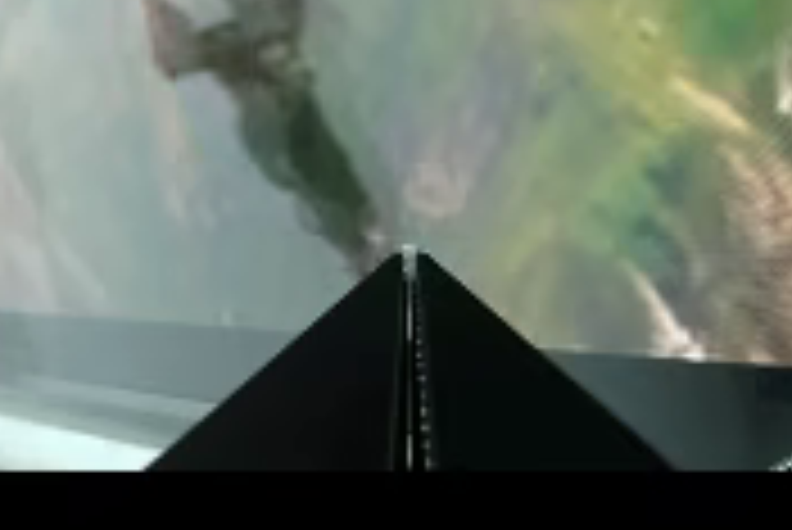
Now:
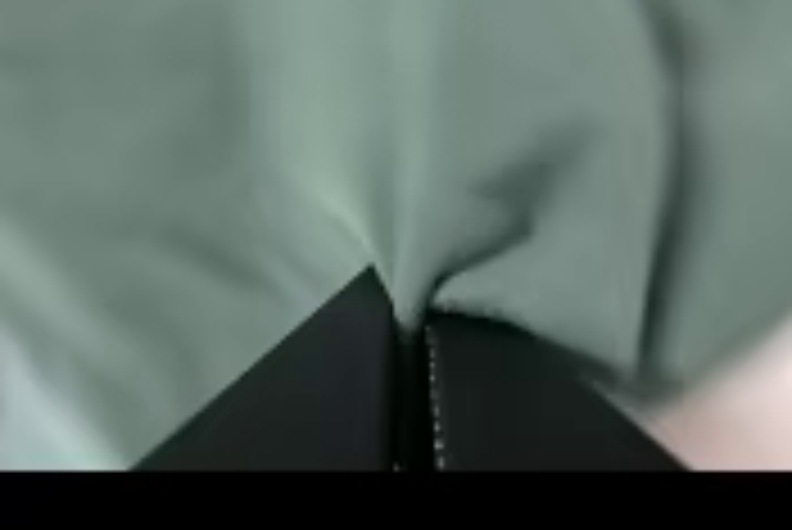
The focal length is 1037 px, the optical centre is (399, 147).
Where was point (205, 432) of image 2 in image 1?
on the gripper
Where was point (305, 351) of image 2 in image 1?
on the gripper
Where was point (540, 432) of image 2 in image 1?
on the gripper
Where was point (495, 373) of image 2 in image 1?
on the gripper
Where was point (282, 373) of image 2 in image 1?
on the gripper
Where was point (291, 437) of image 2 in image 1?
on the gripper
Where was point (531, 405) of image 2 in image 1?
on the gripper
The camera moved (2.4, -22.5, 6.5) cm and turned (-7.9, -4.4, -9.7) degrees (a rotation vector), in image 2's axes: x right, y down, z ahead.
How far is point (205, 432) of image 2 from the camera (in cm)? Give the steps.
Same point in image 1: it moves with the camera, so can't triangulate
Estimated depth ≈ 12.9 cm
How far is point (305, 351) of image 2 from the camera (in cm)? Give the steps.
Same point in image 1: it moves with the camera, so can't triangulate
Estimated depth ≈ 15.1 cm
